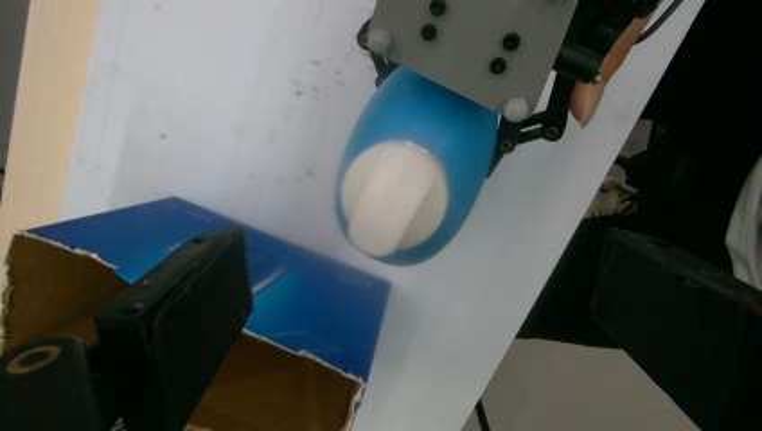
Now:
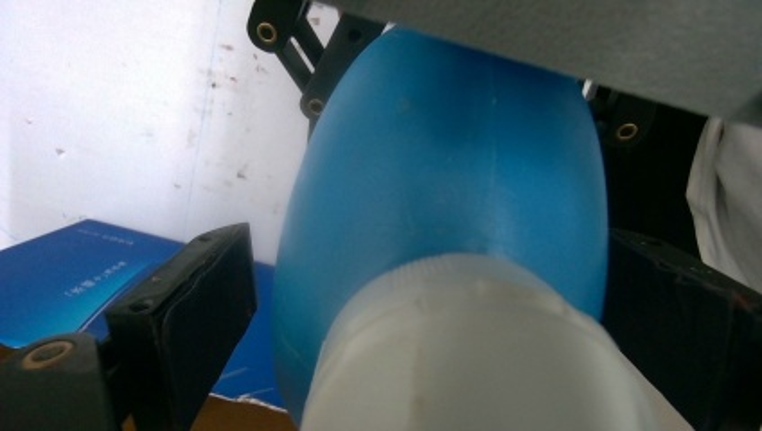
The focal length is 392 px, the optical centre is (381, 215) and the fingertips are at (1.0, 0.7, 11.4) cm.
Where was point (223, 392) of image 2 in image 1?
[286, 344]
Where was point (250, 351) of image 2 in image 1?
[308, 315]
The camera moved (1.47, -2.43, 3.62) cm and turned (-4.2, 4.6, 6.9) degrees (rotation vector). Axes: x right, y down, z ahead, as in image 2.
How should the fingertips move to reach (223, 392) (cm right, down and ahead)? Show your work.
Match in image 1: (286, 344)
Lens distortion: small
Without the rotation = (286, 344) rotated by (4.2, -4.6, -6.9) degrees = (269, 328)
Disparity in y = 328 - 392 = -64 px
Pixels from centre = 328 - 215 = 113 px
Depth = (focal length * move down - pixels from centre * move ahead) / disparity = (392 * (-2.43) - 113 * 3.62) / (-64) = (-952.56 - 409.06) / (-64) = -1361.62 / (-64) = 21.3 cm
Right of the camera = (x - centre x) * depth / focal length = (223 - 381) * 21.3 / 392 = -8.6 cm
Down from the camera = (y - centre y) * depth / focal length = (392 - 215) * 21.3 / 392 = 9.6 cm
Offset = (right, down, depth) - fingertips = (-8.6, 9.6, 21.3) - (1.0, 0.7, 11.4) = (-9.6, 8.9, 9.9) cm
Is that point where the fingertips would close? no
